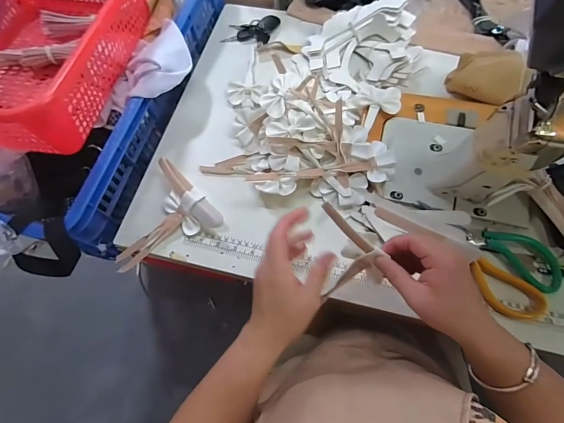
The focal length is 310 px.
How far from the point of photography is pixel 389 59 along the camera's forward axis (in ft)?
1.722

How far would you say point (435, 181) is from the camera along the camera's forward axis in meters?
0.441

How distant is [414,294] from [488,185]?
0.179 m

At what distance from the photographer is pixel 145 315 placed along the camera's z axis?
1.112 m

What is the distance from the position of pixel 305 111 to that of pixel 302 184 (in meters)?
0.105

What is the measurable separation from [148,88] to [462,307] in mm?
502

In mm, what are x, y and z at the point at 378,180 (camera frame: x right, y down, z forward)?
(139, -44, 452)

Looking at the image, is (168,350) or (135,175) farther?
(168,350)

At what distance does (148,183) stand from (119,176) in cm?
6.2

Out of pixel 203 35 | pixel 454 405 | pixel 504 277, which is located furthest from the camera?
pixel 203 35

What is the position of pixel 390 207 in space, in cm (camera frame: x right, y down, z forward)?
(15.3, -0.5, 44.2)

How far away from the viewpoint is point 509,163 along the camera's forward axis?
0.321 metres

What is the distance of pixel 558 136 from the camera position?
282mm

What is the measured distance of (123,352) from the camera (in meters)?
1.067

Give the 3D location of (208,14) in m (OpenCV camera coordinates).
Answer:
(-0.147, -0.391, 0.627)

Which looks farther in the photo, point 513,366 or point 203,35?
point 203,35

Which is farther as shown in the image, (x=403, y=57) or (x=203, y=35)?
(x=203, y=35)

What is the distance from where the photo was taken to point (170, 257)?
0.444 meters

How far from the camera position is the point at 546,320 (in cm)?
39.3

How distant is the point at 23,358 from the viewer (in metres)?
1.063

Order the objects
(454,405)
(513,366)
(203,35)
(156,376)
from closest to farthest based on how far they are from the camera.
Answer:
(454,405), (513,366), (203,35), (156,376)

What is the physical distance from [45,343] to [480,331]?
1312mm

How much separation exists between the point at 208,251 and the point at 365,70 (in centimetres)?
41.1
